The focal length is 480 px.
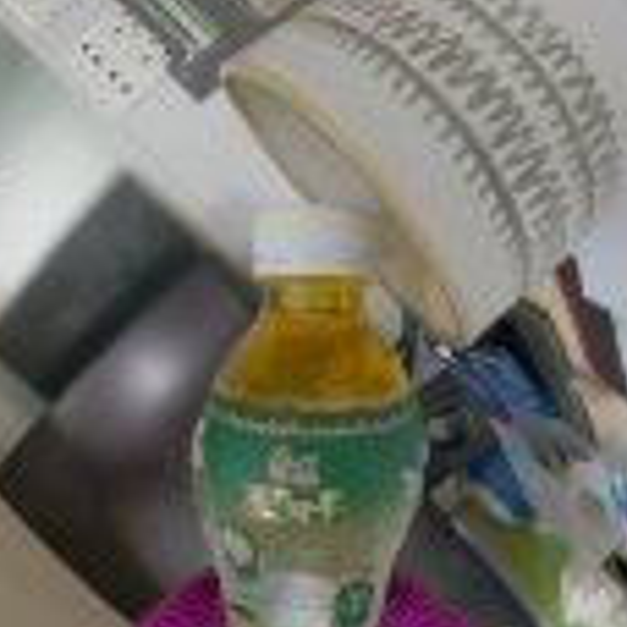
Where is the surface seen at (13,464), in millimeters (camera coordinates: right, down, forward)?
(-280, 134, 370)

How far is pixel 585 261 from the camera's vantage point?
18.7cm

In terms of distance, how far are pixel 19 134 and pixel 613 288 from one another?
45.2 cm

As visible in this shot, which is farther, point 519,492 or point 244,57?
point 519,492

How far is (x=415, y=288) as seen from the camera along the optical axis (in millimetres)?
137

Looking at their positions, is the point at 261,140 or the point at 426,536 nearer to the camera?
the point at 261,140

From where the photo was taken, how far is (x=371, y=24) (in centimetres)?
7.3

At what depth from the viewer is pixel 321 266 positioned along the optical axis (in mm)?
99

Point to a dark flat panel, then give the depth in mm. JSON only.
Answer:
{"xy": [118, 448], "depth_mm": 377}

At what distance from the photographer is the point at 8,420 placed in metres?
0.42

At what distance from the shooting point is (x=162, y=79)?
345mm

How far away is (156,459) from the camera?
1.251 ft

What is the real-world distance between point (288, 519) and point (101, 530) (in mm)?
386

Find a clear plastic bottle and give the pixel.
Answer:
(310, 475)

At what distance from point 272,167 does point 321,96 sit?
0.34 m

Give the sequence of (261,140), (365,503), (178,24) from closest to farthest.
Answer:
(365,503), (261,140), (178,24)

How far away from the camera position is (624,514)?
11.84 inches

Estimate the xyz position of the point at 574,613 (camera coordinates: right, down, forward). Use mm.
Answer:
(285, 305, 378)

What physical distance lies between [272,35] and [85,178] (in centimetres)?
36.5
